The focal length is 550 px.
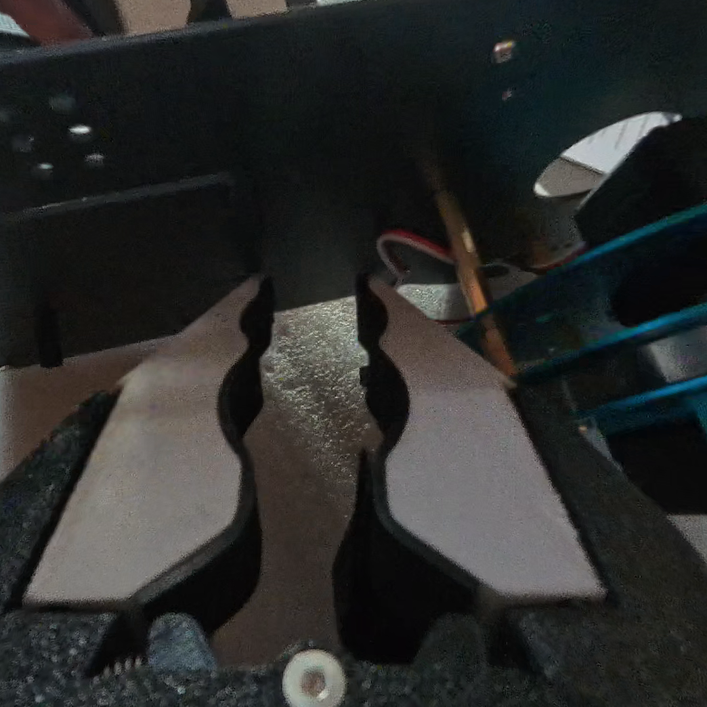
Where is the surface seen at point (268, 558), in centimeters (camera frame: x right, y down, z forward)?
(-2.8, 6.3, 17.1)

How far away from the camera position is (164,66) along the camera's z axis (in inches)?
3.30

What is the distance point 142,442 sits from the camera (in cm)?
8.2

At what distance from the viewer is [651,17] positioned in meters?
0.102

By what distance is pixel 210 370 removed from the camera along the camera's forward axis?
0.097 metres

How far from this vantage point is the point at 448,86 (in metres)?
0.105

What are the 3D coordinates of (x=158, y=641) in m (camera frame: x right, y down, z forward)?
(-0.021, 0.030, 0.058)

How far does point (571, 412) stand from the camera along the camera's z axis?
4.60 inches

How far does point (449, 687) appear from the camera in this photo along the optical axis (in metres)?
0.053

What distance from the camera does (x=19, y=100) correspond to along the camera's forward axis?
3.22 inches

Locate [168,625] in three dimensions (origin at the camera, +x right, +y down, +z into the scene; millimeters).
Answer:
(-21, 30, 60)

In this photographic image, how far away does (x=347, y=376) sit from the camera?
0.203 meters
